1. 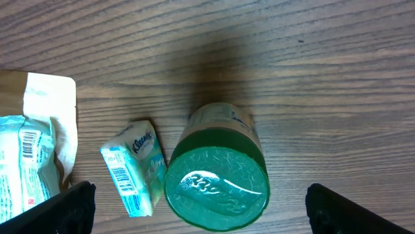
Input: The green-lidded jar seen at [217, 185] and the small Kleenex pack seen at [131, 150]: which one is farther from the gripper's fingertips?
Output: the small Kleenex pack
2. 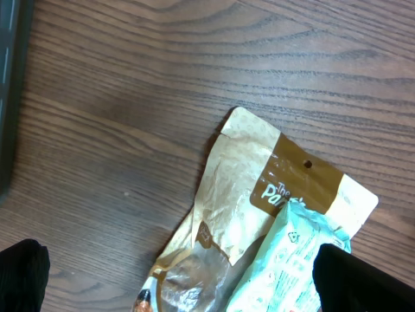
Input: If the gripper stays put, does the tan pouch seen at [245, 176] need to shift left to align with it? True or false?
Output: true
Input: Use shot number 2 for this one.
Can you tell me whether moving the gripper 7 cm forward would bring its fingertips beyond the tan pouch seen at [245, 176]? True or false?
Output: false
